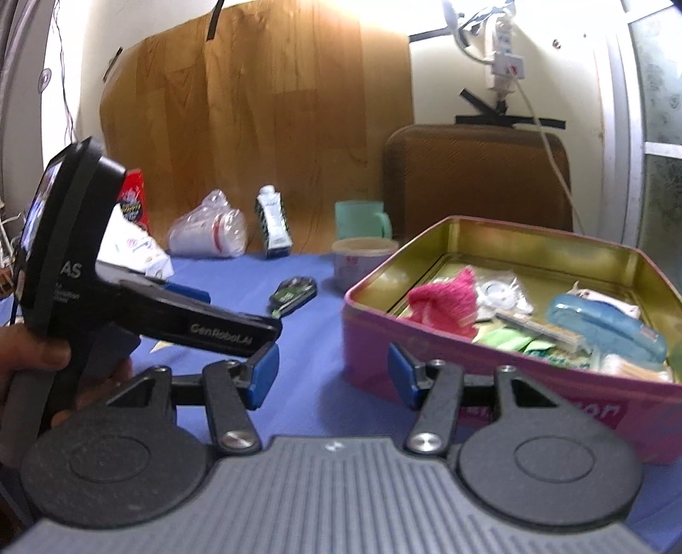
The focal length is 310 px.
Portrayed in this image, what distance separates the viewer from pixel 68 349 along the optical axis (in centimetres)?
10.3

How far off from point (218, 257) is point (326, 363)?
1.238 ft

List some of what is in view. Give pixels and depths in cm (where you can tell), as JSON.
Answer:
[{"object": "blue stapler", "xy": [605, 327]}, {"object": "power strip", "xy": [505, 56], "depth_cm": 36.5}, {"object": "pink cloth", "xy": [446, 305], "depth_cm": 23.5}]

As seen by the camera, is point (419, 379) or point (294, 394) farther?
point (294, 394)

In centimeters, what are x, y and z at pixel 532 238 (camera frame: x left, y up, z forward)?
(-27.3, 4.7, 36.9)

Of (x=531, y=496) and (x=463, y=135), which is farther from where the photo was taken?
(x=463, y=135)

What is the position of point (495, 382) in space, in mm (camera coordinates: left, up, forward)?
(-48, -32, 80)

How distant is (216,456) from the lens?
0.055 m

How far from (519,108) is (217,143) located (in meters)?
0.592

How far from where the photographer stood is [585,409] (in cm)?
12.2

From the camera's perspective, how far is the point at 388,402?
0.677 ft

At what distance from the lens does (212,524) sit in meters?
0.035

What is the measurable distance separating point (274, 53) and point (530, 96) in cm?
48.6

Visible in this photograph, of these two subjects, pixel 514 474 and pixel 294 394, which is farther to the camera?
pixel 294 394

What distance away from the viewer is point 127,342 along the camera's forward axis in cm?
13.8

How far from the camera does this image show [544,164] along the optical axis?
44.0cm

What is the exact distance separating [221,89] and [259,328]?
1.917 ft

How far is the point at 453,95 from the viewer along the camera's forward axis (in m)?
0.467
